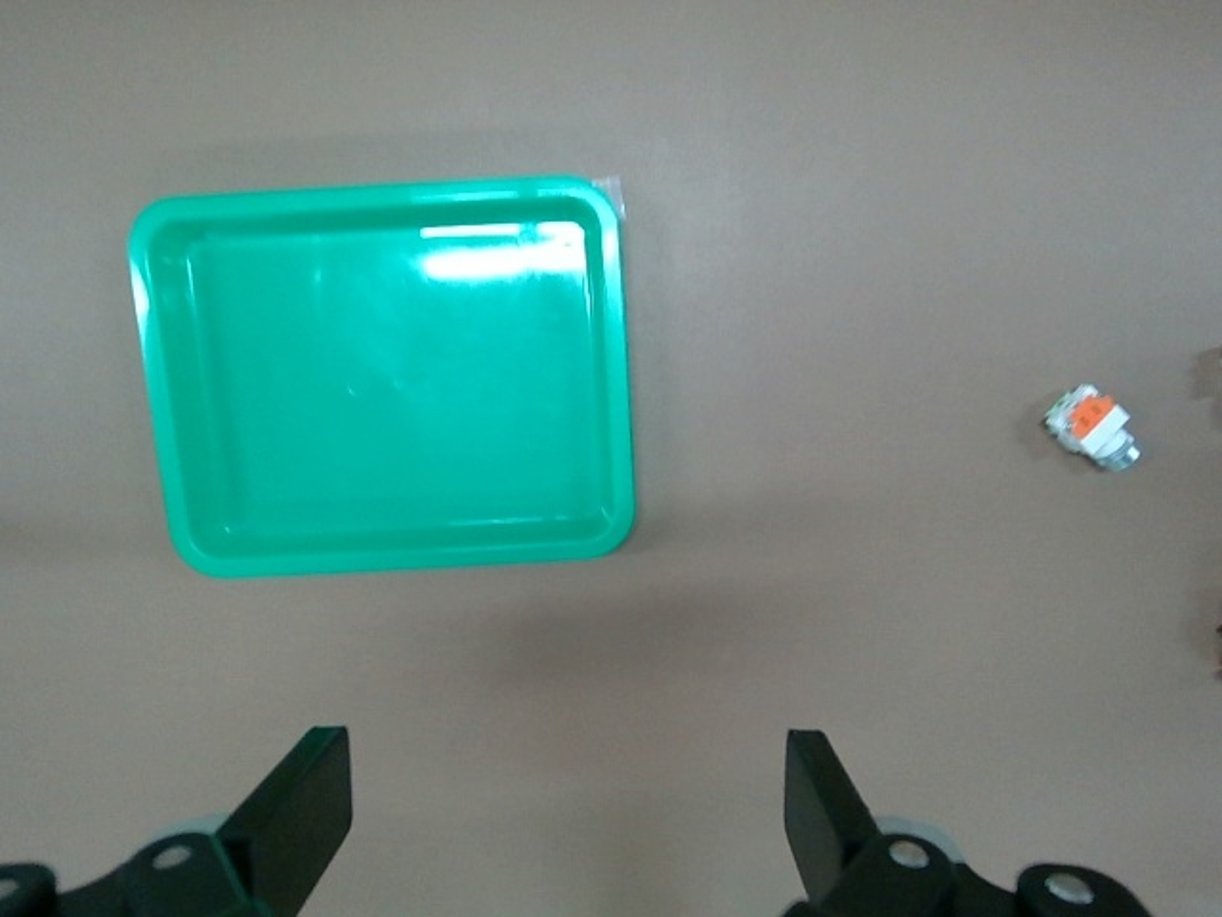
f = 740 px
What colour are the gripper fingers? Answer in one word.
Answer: Black
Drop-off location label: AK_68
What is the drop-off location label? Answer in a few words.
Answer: AK_68
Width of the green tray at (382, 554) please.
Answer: 0.336 metres.
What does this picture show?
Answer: A shallow rectangular tray lies on a plain surface, with a small white, orange and silver object to its right and two black gripper fingers at the bottom edge.
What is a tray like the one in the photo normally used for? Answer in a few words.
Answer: Holding or carrying small items
